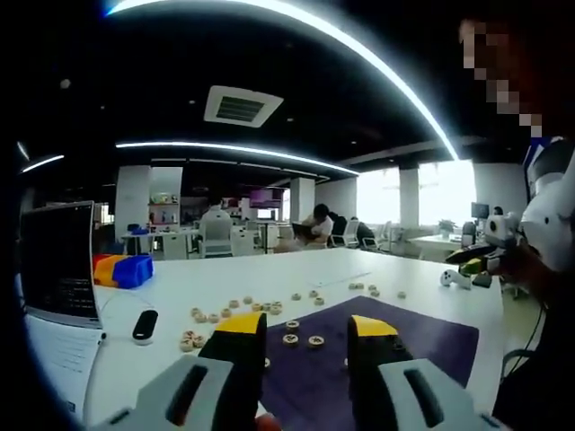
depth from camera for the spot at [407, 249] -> 4419 millimetres
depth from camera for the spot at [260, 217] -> 3446 millimetres
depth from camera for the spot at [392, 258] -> 1056 millimetres
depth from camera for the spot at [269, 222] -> 3473 millimetres
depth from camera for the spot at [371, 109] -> 2344 millimetres
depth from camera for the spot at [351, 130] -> 3183 millimetres
